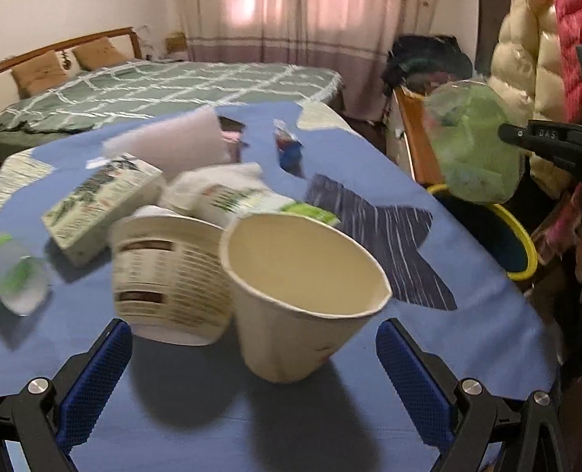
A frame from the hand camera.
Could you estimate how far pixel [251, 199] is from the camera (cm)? Somewhere near 23 centimetres.
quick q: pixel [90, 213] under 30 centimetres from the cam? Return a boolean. true
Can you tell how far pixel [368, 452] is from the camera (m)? About 0.14 metres from the camera.
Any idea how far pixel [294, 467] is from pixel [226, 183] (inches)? Close to 8 inches.
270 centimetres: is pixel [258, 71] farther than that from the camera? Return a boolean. false
